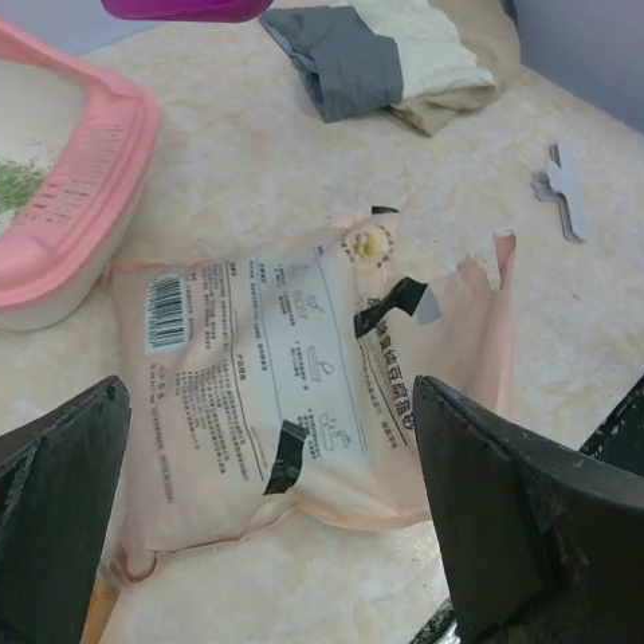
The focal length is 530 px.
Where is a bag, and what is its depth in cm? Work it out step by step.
Location: (271, 358)
Endpoints: (280, 242), (338, 525)
Span in pixels = sqrt((338 - 280)^2 + (525 - 242)^2) = 289 px
Real span ≈ 21.2 cm
Distance from the camera = focal length * real span / span in pixels = 530 * 21.2 / 289 = 38.9 cm
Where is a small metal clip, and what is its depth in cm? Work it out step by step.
Location: (558, 187)
Endpoints: (540, 199), (578, 190)
Span in pixels = sqrt((578 - 540)^2 + (199 - 190)^2) = 39 px
Real span ≈ 4.0 cm
Distance from the camera = focal length * real span / span in pixels = 530 * 4.0 / 39 = 54.4 cm
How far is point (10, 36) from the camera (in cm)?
46.9
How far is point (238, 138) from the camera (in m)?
0.589
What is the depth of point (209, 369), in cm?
35.3
